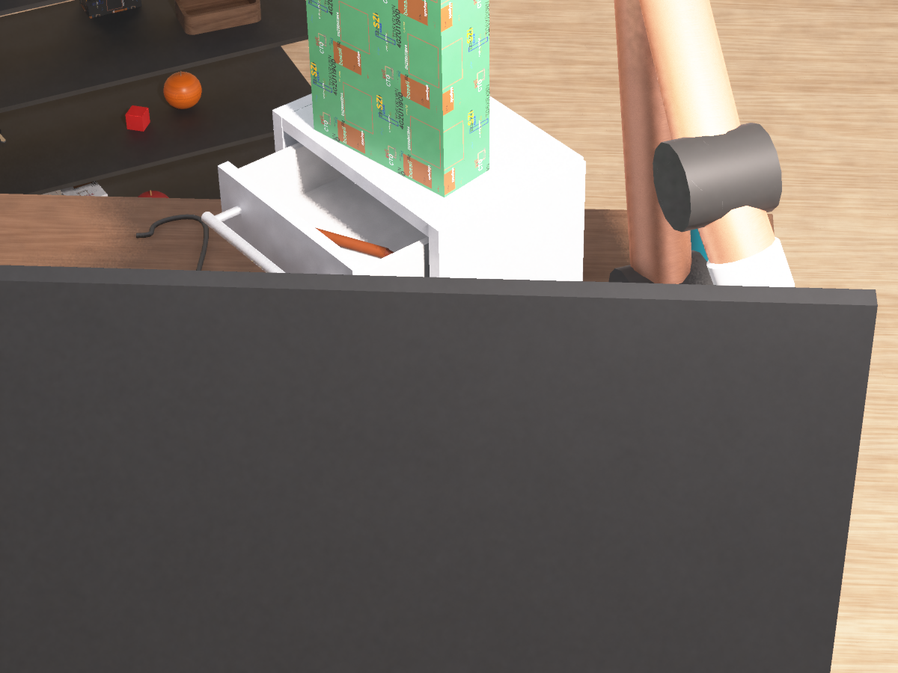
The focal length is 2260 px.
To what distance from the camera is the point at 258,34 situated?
387.6 centimetres

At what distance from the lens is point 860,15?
4599mm

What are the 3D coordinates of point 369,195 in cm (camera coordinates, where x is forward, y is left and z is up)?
(216.0, 7.6, 13.5)

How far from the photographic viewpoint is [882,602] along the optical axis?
3.29m

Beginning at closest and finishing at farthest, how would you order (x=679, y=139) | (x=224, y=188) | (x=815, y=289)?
1. (x=815, y=289)
2. (x=679, y=139)
3. (x=224, y=188)

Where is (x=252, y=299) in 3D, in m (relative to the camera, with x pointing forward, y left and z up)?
(1.739, 0.151, 0.028)

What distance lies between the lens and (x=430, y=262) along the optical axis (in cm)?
200.5

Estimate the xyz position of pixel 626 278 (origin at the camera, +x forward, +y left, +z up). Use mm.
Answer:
(2265, -178, 58)

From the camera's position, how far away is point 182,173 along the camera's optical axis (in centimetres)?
417.4

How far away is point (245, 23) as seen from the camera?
390.0cm

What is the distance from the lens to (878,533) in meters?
3.41

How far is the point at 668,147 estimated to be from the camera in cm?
195.8

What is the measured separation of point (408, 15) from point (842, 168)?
2.37m

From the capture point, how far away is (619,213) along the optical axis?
102.33 inches

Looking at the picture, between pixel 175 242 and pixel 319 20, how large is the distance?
61.0 centimetres

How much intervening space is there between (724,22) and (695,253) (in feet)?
7.78

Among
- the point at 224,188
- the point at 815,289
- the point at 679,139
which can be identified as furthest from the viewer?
the point at 224,188

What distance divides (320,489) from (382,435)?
3.16 inches

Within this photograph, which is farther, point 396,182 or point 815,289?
point 396,182

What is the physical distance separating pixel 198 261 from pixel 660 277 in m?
0.56

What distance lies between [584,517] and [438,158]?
0.35 meters

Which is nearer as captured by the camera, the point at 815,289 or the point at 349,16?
the point at 815,289
